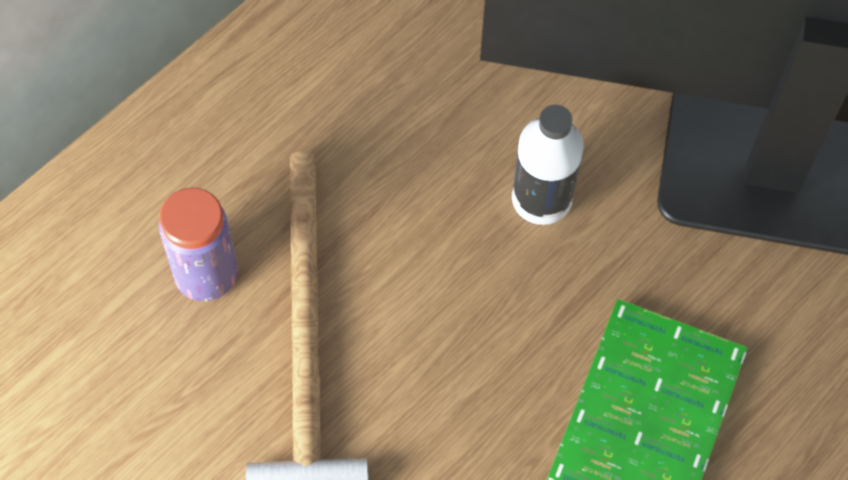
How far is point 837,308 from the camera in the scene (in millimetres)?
1619

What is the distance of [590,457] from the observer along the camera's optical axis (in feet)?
5.051

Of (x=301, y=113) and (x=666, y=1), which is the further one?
(x=301, y=113)

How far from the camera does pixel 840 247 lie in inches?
64.39

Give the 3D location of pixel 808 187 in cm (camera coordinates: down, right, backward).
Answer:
(-5.2, 38.4, -166.3)

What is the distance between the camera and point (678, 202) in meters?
1.654

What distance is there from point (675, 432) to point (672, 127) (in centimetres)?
32.5

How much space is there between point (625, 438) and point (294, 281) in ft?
1.141

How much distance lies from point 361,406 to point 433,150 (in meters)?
0.282

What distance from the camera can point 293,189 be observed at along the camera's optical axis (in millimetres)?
1642

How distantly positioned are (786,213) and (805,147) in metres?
0.096

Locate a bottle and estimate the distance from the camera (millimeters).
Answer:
(547, 166), 1548 millimeters

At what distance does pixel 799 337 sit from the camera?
160.6 centimetres

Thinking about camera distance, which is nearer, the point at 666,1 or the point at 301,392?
the point at 666,1

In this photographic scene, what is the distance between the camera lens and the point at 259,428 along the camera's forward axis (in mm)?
1560

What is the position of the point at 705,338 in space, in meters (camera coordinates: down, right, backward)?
(0.094, 0.269, -1.591)

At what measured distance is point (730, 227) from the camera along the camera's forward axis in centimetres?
164.3

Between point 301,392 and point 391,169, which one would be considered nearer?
point 301,392
